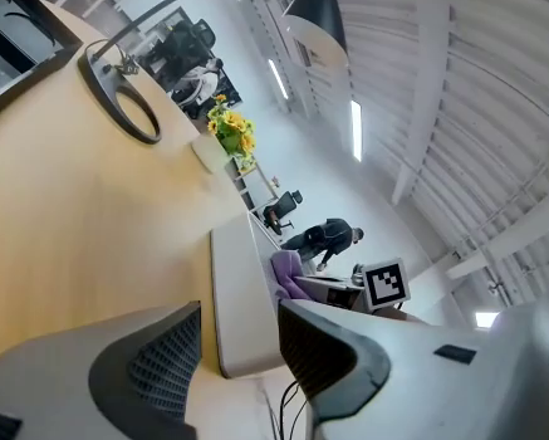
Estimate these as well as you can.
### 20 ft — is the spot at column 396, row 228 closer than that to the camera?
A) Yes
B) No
A

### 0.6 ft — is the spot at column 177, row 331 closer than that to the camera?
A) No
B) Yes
B

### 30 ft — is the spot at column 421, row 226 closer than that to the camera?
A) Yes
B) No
A

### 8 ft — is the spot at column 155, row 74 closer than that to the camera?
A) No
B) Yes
B

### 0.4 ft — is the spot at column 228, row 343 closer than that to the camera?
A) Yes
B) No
B

